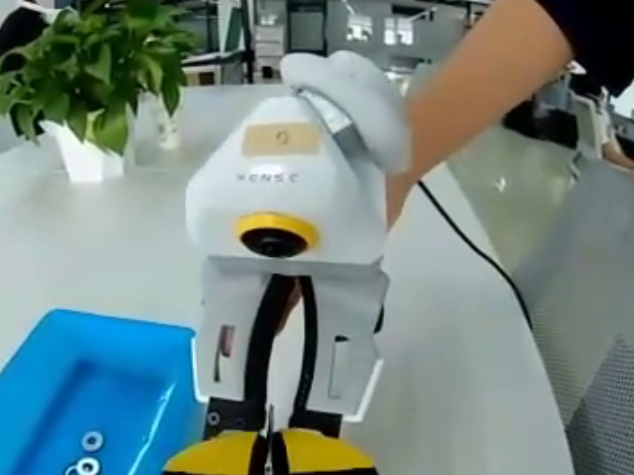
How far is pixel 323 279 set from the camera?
0.534 ft

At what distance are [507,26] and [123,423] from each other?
0.359 meters

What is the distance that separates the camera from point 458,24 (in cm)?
515.5

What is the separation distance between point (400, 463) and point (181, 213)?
397 millimetres

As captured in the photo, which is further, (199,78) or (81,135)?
(199,78)

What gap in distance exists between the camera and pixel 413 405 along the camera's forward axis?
23.8cm

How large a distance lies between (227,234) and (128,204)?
1.453 ft

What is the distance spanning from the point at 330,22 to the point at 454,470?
20.314ft

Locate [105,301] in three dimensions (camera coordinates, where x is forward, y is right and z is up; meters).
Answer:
(0.311, -0.196, -0.058)

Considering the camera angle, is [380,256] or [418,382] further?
[418,382]

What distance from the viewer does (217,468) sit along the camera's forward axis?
0.256ft

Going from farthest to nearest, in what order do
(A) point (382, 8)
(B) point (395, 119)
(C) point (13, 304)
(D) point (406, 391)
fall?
(A) point (382, 8) > (C) point (13, 304) > (D) point (406, 391) > (B) point (395, 119)

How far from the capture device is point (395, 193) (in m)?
0.216

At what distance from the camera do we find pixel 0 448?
14.5 centimetres

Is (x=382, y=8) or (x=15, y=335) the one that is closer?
(x=15, y=335)

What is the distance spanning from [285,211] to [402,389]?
19.1 centimetres

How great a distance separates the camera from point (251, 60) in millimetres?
1839

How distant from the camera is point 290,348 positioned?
28.2 centimetres

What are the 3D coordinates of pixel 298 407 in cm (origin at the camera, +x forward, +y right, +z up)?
(14.6, -0.6, -7.0)

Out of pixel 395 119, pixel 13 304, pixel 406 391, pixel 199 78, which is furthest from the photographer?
pixel 199 78

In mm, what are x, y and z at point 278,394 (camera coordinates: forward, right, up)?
(242, -24, -107)

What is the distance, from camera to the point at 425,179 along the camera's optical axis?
2.011 feet

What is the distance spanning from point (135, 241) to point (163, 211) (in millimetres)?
80
